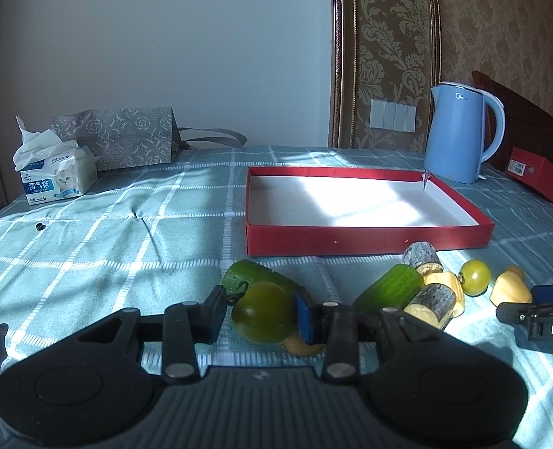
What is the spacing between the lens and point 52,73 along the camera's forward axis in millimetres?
583

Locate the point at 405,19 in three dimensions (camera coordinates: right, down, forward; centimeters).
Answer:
(42.7, -65.6, 62.6)

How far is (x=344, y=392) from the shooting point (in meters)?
0.053

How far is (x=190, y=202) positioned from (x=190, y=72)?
53.6 centimetres

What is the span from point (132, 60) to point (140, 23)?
0.128 metres

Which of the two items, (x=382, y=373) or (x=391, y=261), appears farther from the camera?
(x=391, y=261)

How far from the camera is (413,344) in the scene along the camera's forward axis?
0.069 m

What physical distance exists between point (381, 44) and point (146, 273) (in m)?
0.858

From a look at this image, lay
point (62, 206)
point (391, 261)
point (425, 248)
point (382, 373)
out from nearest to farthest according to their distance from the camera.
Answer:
point (382, 373), point (425, 248), point (391, 261), point (62, 206)

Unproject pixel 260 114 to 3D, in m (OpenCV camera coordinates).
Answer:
(-0.044, -0.324, 0.766)

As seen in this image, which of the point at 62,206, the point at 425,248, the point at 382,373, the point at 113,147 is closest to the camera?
the point at 382,373

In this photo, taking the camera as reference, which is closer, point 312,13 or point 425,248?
point 425,248

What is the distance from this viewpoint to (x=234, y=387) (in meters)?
0.054

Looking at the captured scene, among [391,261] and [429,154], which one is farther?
[429,154]

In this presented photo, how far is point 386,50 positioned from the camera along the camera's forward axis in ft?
2.206

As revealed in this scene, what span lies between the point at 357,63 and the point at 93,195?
0.755m

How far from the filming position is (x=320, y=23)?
649 mm

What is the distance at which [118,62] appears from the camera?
0.634 metres

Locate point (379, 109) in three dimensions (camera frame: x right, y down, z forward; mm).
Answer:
(322, -351, 754)

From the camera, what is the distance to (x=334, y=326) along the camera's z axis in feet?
0.278

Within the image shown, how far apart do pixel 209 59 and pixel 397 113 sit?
597mm

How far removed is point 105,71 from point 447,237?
948mm

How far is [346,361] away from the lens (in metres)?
0.065
